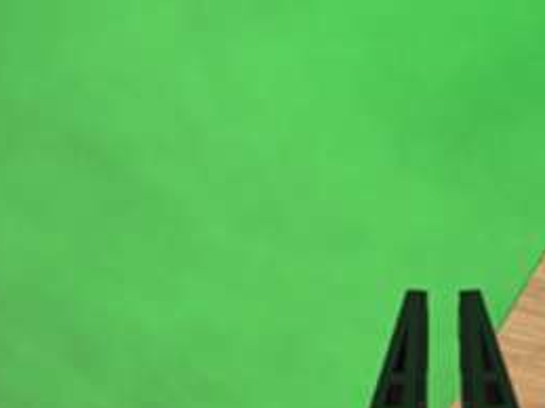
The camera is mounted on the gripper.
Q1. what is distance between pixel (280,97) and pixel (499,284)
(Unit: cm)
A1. 8.5

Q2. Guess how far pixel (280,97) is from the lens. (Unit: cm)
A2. 16.2

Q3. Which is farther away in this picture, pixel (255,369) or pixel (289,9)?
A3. pixel (255,369)

